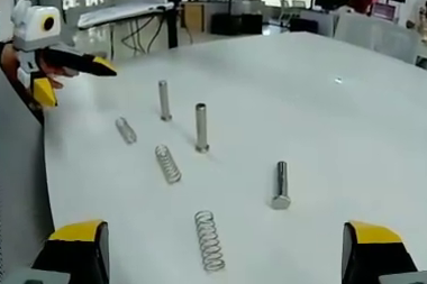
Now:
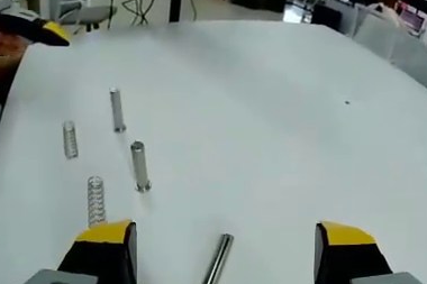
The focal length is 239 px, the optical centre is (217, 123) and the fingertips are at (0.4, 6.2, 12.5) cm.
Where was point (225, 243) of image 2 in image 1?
[282, 167]
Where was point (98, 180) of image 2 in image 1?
[163, 149]
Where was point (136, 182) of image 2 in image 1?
[196, 146]
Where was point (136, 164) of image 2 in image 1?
[199, 124]
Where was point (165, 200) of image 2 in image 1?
[224, 155]
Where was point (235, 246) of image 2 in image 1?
[290, 169]
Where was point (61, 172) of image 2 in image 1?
[124, 154]
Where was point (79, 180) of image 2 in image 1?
[143, 154]
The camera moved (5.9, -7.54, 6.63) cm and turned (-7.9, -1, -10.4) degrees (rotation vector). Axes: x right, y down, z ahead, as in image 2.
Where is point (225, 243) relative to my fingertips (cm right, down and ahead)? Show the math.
Same point in image 1: (282, 167)
Lens distortion: too large to triangulate
Depth ≈ 18.9 cm
Right of the camera ≈ 0.7 cm
Down from the camera ≈ 10.4 cm
Offset = (right, down, depth) - fingertips = (0.7, 10.4, 18.9) - (0.4, 6.2, 12.5) = (0.3, 4.2, 6.4) cm
If I closed now, would that point be between the fingertips? no
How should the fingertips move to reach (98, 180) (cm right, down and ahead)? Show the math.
Same point in image 1: (163, 149)
Lens distortion: large, but it mostly cancels out here
Without the rotation = (163, 149) rotated by (7.9, 1, 10.4) degrees = (167, 106)
Disparity in y = 106 - 180 = -74 px
Pixels from centre = 106 - 123 = -17 px
Depth = (focal length × move down - pixels from centre × move ahead) / disparity = (239 × (-7.54) - (-17) × 6.63) / (-74) = (-1802.06 - (-112.71)) / (-74) = -1689.35 / (-74) = 22.8 cm
Right of the camera ≈ -12.7 cm
Down from the camera ≈ 6.1 cm
Offset = (right, down, depth) - fingertips = (-12.7, 6.1, 22.8) - (0.4, 6.2, 12.5) = (-13.1, -0.1, 10.3) cm
If I closed now, would that point be between the fingertips? no
